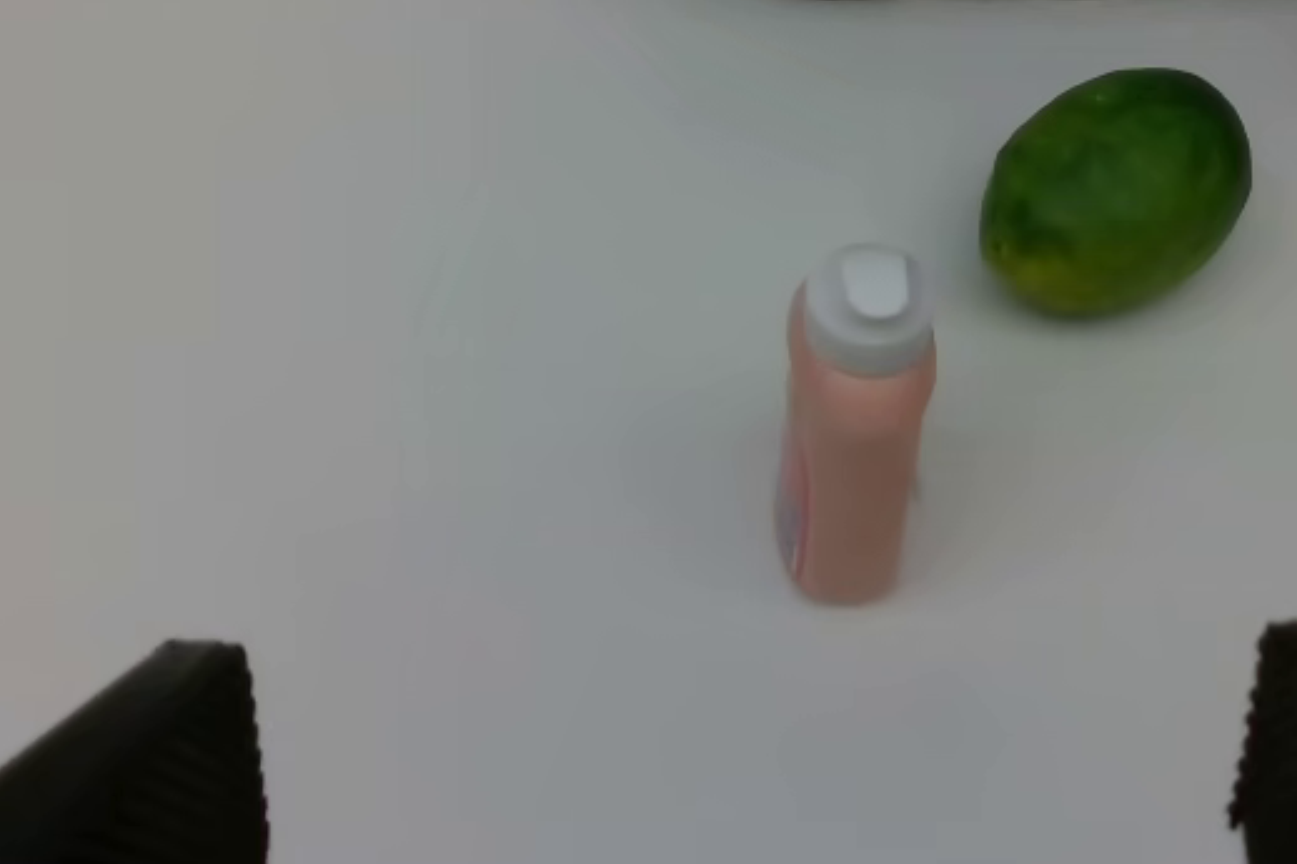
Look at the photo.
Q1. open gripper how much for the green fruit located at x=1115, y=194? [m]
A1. 0.078 metres.

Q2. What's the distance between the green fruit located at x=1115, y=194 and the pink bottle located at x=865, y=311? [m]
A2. 0.126 metres.

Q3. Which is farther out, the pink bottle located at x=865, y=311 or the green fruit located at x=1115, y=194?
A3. The green fruit.

